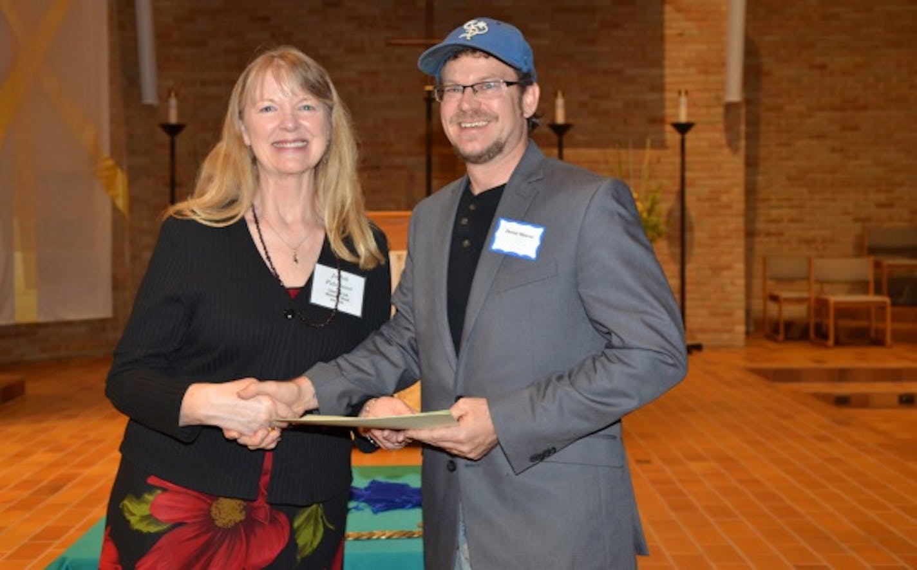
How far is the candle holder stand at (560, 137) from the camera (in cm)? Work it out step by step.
Endpoints: (561, 123), (560, 160)
Real span ≈ 33.7 cm
Apparent span = sqrt((561 - 560)^2 + (160 - 123)^2) = 37 px
Focal length ≈ 1060 px
Depth = focal length * real span / apparent span = 1060 * 33.7 / 37 = 965.5 cm
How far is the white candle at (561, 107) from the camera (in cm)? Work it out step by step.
Endpoints: (560, 89), (560, 124)
Real span ≈ 31.2 cm
Apparent span = 124 - 89 = 35 px
Depth = focal length * real span / apparent span = 1060 * 31.2 / 35 = 944.9 cm
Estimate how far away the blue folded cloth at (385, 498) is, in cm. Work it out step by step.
Endpoints: (350, 493), (421, 501)
Real span ≈ 29.8 cm
Apparent span = sqrt((421 - 350)^2 + (501 - 493)^2) = 71 px
Depth = focal length * real span / apparent span = 1060 * 29.8 / 71 = 444.9 cm
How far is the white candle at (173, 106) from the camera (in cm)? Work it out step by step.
Endpoints: (173, 89), (173, 124)
Real span ≈ 30.4 cm
Apparent span = 124 - 89 = 35 px
Depth = focal length * real span / apparent span = 1060 * 30.4 / 35 = 920.7 cm
